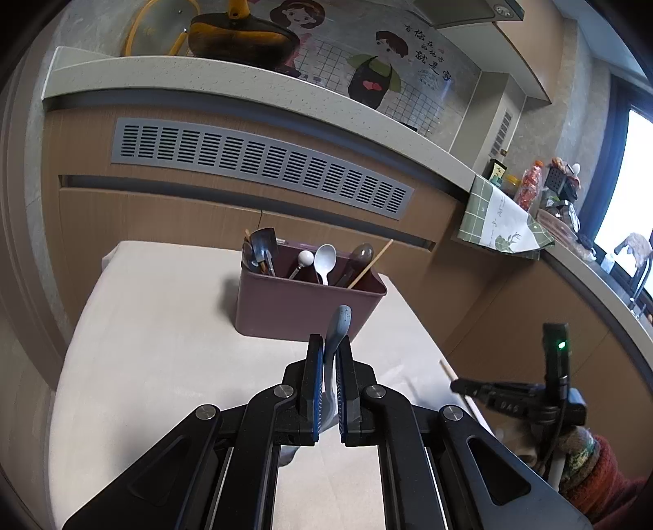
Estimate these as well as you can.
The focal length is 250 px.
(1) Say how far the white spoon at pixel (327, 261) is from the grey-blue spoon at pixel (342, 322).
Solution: About 24.8 centimetres.
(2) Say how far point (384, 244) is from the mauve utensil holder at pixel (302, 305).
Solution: About 32.8 centimetres.
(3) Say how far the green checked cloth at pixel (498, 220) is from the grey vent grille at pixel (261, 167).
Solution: About 62.9 centimetres.
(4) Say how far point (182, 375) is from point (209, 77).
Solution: About 39.6 centimetres.
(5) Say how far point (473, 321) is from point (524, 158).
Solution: About 83.6 centimetres.
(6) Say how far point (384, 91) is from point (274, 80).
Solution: About 78.4 centimetres.
